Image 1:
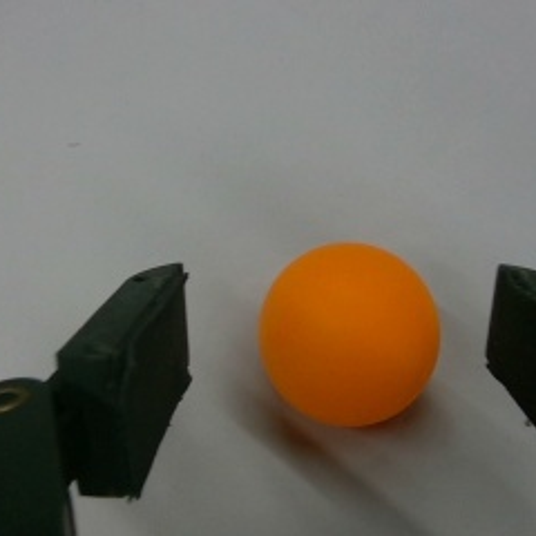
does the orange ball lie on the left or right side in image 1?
right
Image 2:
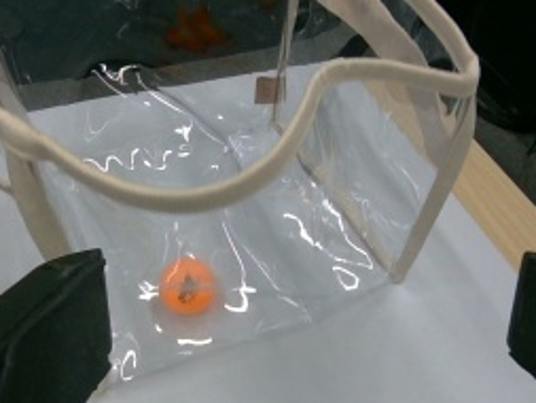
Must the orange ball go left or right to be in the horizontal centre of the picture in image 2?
right
